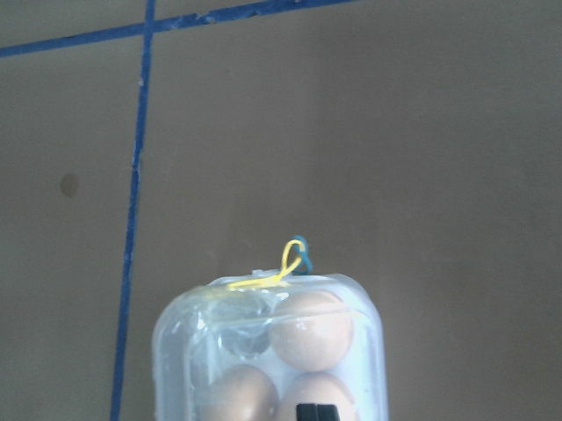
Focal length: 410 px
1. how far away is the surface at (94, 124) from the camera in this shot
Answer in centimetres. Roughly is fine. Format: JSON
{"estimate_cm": 35}
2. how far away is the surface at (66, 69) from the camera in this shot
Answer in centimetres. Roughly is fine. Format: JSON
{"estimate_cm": 37}
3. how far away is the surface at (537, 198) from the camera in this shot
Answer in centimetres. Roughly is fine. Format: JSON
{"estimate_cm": 21}
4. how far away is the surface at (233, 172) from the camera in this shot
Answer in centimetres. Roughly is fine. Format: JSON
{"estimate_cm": 29}
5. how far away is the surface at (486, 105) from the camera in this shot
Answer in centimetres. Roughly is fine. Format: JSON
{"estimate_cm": 22}
